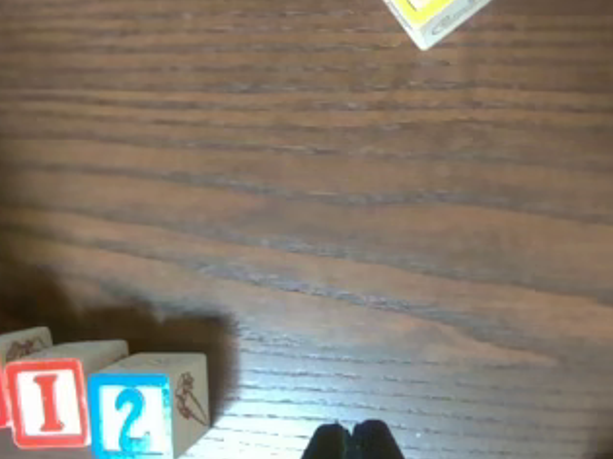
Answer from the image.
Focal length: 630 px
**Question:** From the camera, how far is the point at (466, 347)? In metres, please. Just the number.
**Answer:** 0.209

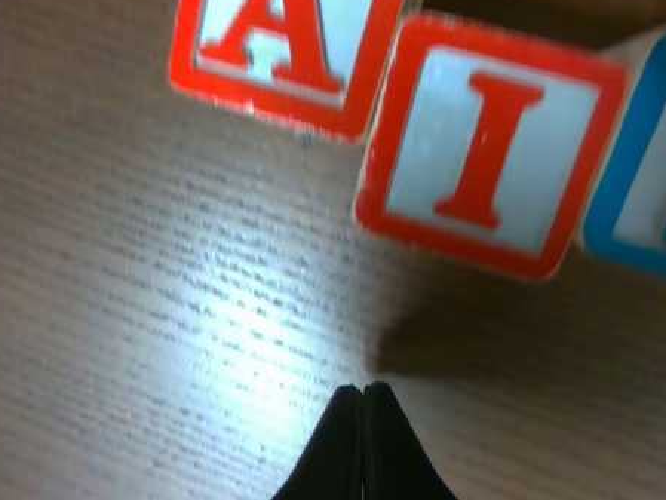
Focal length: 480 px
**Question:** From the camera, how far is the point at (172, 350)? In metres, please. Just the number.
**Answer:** 0.117

